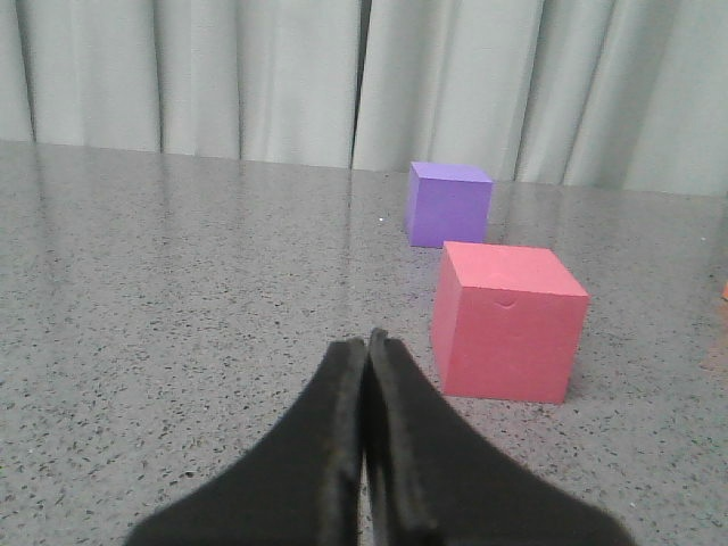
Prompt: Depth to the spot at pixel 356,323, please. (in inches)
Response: 13.3 inches.

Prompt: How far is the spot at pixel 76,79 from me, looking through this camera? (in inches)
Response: Maybe 26.5 inches.

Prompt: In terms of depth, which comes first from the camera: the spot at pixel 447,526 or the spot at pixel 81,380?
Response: Closer: the spot at pixel 447,526

